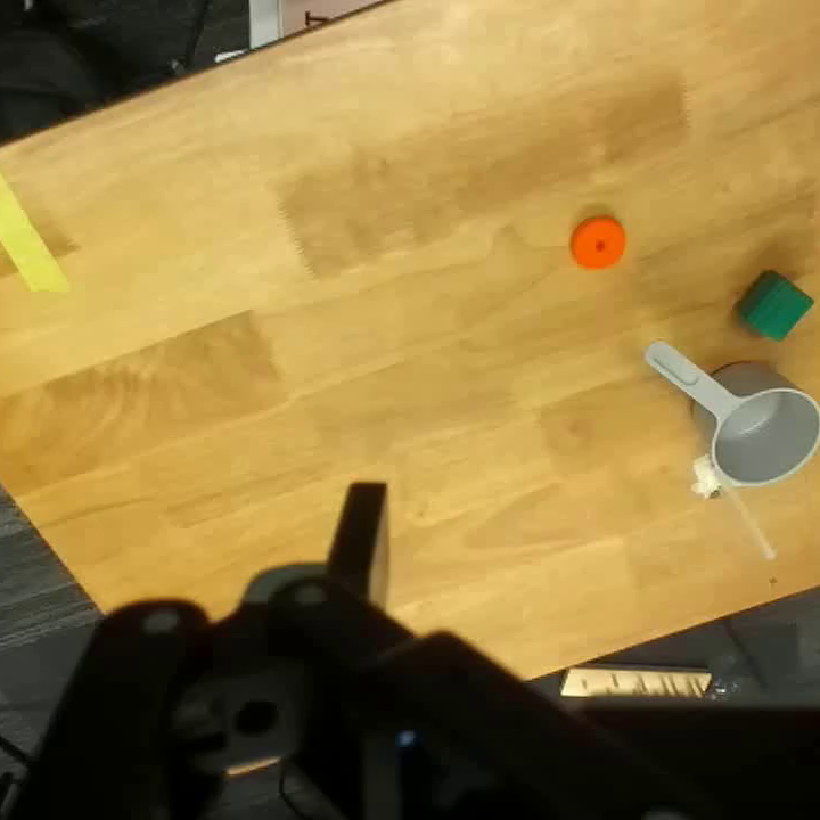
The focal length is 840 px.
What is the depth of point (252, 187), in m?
0.542
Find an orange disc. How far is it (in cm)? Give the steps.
Pixel: (598, 243)
Opposite edges: (570, 242), (625, 242)
Size in pixels = 625 - 570 = 55 px
Actual size ≈ 3.8 cm
Distance from the camera = focal length * actual size / size in pixels = 840 * 3.8 / 55 = 58.0 cm
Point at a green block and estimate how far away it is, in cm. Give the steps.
Pixel: (775, 305)
Opposite edges: (751, 332), (792, 282)
Size in pixels = sqrt((792 - 751)^2 + (332 - 282)^2) = 65 px
Actual size ≈ 4.4 cm
Distance from the camera = focal length * actual size / size in pixels = 840 * 4.4 / 65 = 56.9 cm
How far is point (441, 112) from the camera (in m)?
0.529
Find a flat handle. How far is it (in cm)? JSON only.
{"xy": [694, 378], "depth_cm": 58.5}
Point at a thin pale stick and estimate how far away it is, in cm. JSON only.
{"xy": [749, 524], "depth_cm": 69.9}
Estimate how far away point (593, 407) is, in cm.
65.3
